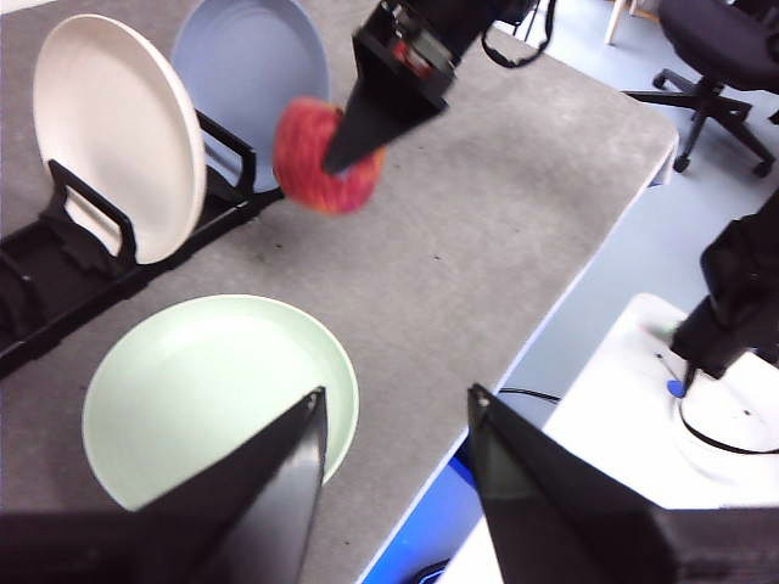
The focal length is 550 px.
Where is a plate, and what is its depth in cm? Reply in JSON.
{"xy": [209, 370], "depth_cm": 45.9}
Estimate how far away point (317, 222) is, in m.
0.586
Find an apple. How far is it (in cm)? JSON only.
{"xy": [309, 121], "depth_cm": 36.6}
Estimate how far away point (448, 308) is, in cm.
54.5
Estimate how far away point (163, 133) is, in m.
0.455
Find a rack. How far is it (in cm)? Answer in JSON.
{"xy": [61, 276], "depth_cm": 48.8}
